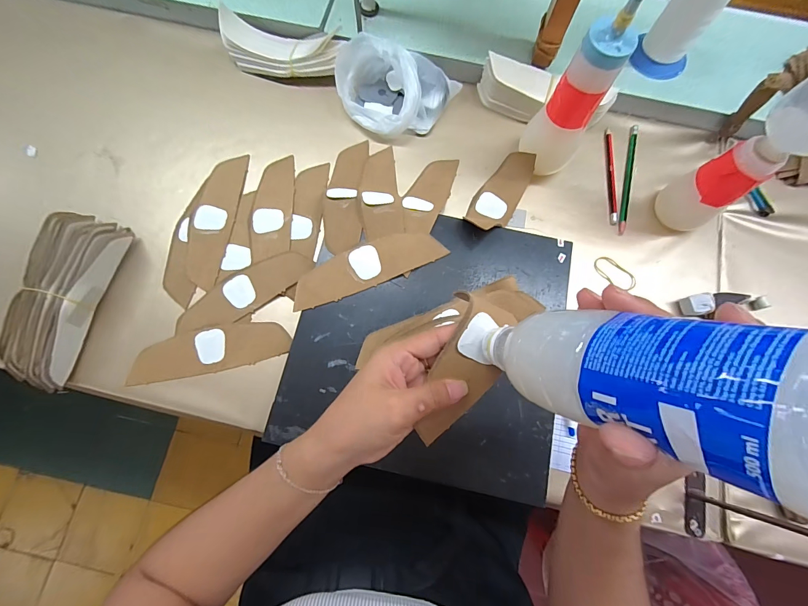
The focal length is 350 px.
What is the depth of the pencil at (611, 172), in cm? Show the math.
Edge pixels: (607, 129), (613, 225)
True size across the view ~ 13.1 cm
Size in the image = sqrt((613 - 607)**2 + (225 - 129)**2) = 96 px
Distance = focal length * true size / size in the image = 350 * 13.1 / 96 = 47.8 cm
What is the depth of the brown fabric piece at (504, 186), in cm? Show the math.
Edge pixels: (524, 152), (482, 229)
True size across the view ~ 11.5 cm
Size in the image = sqrt((524 - 482)**2 + (229 - 152)**2) = 88 px
Distance = focal length * true size / size in the image = 350 * 11.5 / 88 = 45.7 cm
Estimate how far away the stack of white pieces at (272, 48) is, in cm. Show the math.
Edge pixels: (217, 17), (342, 44)
True size across the view ~ 18.0 cm
Size in the image = sqrt((342 - 217)**2 + (44 - 17)**2) = 128 px
Distance = focal length * true size / size in the image = 350 * 18.0 / 128 = 49.2 cm
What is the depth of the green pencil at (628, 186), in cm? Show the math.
Edge pixels: (635, 125), (620, 235)
True size across the view ~ 15.1 cm
Size in the image = sqrt((635 - 620)**2 + (235 - 125)**2) = 111 px
Distance = focal length * true size / size in the image = 350 * 15.1 / 111 = 47.6 cm
